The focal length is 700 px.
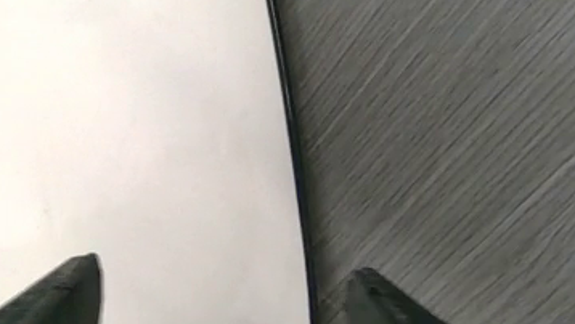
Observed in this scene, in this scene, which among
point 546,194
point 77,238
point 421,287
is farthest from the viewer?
point 77,238

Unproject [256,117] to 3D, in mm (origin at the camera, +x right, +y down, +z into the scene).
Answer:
(-12, -16, 265)

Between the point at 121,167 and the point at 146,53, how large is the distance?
0.163ft

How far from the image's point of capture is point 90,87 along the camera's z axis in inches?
11.43

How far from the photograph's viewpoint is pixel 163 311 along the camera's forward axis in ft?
0.94

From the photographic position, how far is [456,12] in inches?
9.43

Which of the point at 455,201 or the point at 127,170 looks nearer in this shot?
the point at 455,201

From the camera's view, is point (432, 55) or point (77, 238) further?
point (77, 238)

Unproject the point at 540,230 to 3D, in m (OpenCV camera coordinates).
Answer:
(0.085, 0.023, 0.240)

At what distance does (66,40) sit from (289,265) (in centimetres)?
13.4

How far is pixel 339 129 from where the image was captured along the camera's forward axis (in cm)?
26.0

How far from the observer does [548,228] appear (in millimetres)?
238

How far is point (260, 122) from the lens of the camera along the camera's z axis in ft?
0.87

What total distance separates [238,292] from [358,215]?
5.6 centimetres

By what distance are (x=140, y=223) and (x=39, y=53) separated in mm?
86

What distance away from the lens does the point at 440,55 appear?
24.3 cm

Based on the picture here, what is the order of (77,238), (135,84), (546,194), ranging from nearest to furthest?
(546,194) < (135,84) < (77,238)

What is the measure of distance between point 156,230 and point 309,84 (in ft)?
0.29

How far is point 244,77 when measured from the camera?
0.26 metres

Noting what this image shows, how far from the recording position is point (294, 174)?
25.8 cm

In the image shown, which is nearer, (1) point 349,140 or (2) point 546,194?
(2) point 546,194

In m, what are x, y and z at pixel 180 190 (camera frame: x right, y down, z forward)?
(-0.044, 0.012, 0.282)

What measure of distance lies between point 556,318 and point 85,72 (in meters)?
0.20
